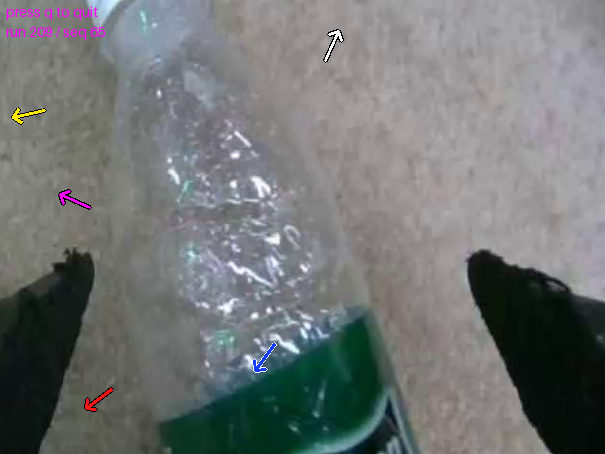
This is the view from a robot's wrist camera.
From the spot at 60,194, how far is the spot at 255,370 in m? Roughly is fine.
Looks like 0.08 m.
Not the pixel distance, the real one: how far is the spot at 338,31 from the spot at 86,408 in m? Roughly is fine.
approx 0.14 m
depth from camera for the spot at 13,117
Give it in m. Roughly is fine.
Its depth is about 0.13 m.
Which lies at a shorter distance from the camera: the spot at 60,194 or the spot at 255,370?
The spot at 255,370 is closest.
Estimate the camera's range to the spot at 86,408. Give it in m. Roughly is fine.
The camera is 0.12 m from the spot at 86,408.
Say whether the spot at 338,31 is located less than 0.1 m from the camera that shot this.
No
